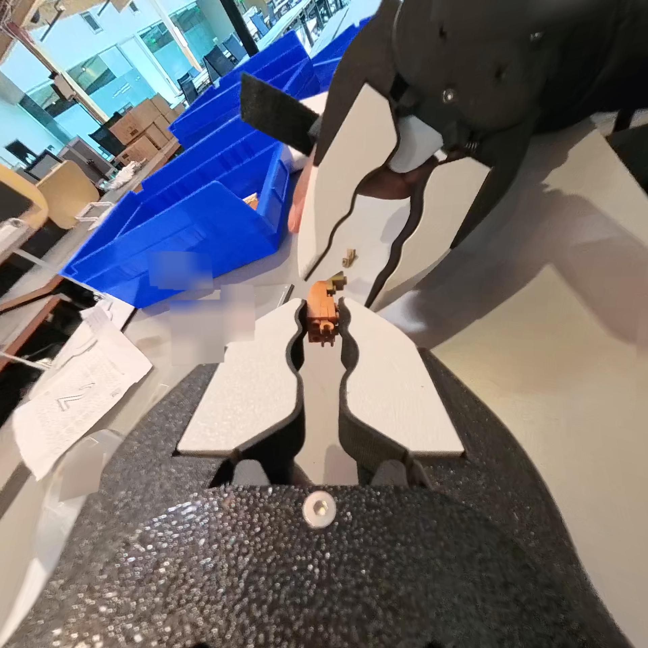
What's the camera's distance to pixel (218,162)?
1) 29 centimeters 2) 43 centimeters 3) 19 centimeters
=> 2
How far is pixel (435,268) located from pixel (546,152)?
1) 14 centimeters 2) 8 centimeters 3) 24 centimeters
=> 1
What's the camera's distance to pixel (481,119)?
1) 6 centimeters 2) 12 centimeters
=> 2
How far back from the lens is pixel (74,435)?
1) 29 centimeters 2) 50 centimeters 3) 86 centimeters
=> 1
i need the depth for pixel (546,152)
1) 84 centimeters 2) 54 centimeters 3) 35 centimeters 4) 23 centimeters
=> 4
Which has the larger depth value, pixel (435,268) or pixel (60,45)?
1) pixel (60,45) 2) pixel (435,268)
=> 1
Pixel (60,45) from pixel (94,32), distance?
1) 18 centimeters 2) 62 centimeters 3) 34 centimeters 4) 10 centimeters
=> 2
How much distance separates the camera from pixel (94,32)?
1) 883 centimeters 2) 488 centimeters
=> 2
